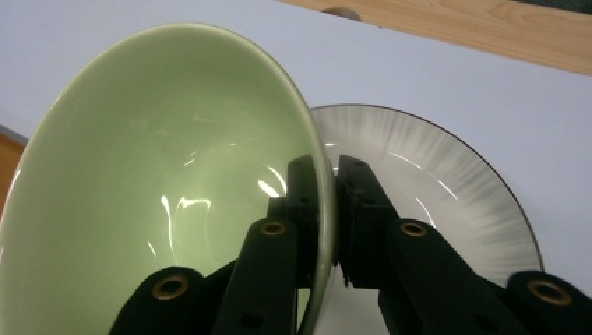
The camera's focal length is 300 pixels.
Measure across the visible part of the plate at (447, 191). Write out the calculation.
Physical span ≈ 13.5 cm
Edges: (335, 106), (540, 260)
Span in the image = √((540 − 335)² + (260 − 106)²) = 256 px
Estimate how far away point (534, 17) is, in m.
0.28
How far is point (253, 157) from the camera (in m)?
0.17
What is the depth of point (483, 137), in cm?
21.4
